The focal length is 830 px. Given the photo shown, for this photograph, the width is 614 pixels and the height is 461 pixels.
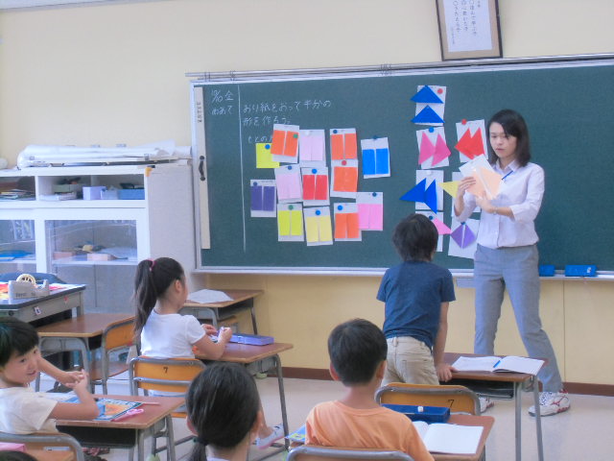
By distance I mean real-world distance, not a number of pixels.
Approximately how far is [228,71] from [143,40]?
0.73 metres

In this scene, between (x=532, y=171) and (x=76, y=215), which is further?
(x=76, y=215)

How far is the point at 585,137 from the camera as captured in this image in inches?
190

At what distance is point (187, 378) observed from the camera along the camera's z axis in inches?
141

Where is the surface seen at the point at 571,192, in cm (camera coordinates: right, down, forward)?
(155, -22, 489)

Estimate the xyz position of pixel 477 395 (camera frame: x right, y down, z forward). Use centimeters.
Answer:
(60, 58, 296)

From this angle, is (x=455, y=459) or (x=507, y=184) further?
(x=507, y=184)

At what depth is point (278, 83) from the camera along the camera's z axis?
543 centimetres

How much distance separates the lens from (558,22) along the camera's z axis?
4.89 m

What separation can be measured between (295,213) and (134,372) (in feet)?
6.81

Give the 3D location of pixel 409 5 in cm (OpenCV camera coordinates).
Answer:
(64, -140, 519)

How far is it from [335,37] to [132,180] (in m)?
1.74

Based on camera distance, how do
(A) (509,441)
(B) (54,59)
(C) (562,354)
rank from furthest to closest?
(B) (54,59), (C) (562,354), (A) (509,441)

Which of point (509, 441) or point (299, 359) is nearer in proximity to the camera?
point (509, 441)

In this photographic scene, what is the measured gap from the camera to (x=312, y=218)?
17.8 ft

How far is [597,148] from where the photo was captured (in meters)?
4.81

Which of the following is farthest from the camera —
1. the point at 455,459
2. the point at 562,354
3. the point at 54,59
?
the point at 54,59

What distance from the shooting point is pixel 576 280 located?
5020mm

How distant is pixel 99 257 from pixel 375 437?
12.1ft

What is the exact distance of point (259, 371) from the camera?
390 centimetres

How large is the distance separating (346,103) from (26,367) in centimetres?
305

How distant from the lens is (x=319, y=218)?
5418 mm

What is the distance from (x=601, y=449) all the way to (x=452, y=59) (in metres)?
2.39
